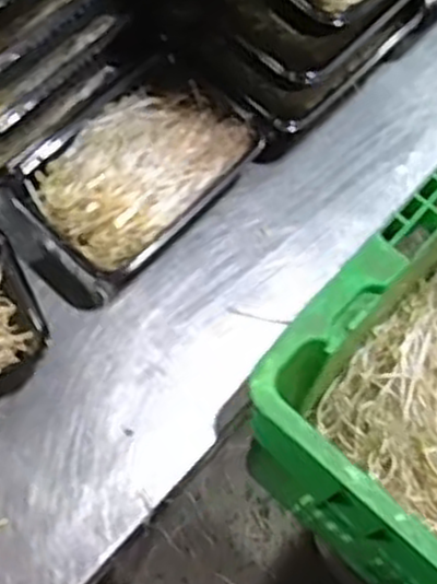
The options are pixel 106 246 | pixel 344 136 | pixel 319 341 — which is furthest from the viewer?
pixel 344 136

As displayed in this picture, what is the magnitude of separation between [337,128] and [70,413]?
13.06 inches

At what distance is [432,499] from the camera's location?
74.7 cm

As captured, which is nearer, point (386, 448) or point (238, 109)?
point (238, 109)

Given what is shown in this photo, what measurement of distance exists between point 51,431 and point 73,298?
0.349 feet

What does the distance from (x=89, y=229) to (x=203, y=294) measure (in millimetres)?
108

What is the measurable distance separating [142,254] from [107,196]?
0.169 ft

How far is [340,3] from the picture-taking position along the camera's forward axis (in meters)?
0.598

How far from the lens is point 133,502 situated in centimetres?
63.8

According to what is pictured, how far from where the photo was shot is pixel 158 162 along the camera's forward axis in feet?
2.199

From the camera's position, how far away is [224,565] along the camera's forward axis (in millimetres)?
1397

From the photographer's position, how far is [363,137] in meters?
0.761

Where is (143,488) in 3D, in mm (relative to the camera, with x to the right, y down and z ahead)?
(-55, 144, 642)

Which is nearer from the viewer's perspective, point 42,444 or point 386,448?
point 42,444

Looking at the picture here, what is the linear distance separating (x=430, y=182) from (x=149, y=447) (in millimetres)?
288

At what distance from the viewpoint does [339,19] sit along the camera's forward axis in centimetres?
60.3

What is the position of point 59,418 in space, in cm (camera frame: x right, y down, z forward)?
(-12.2, 9.7, 66.8)

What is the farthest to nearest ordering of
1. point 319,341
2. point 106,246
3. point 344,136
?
point 344,136 → point 106,246 → point 319,341

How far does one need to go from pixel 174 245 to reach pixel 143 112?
10.9cm

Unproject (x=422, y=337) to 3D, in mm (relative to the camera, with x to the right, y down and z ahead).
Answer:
(187, 41, 813)

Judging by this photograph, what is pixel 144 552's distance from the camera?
4.597 ft

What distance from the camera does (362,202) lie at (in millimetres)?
748

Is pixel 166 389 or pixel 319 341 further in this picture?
pixel 166 389
